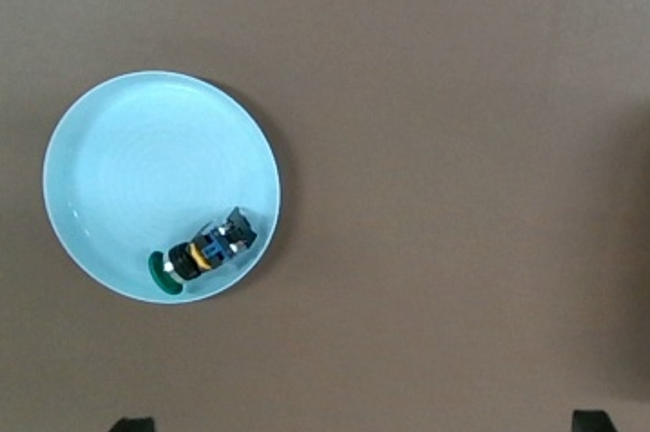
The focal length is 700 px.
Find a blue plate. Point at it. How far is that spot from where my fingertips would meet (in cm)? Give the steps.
Where the fingertips would meet: at (368, 428), depth ≈ 16.4 cm
Blue plate: at (143, 165), depth ≈ 55.3 cm
Forward = object depth − fingertip depth = 55.3 − 16.4 = 38.9 cm
Right of the fingertips ≈ -20.2 cm
Down from the fingertips ≈ -6.1 cm
Total distance = √(forward² + right² + down²) = √(38.9² + (-20.2)² + (-6.1)²) = 44.3 cm
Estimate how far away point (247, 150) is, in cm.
55.0
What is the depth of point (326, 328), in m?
0.58
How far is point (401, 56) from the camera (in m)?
0.54
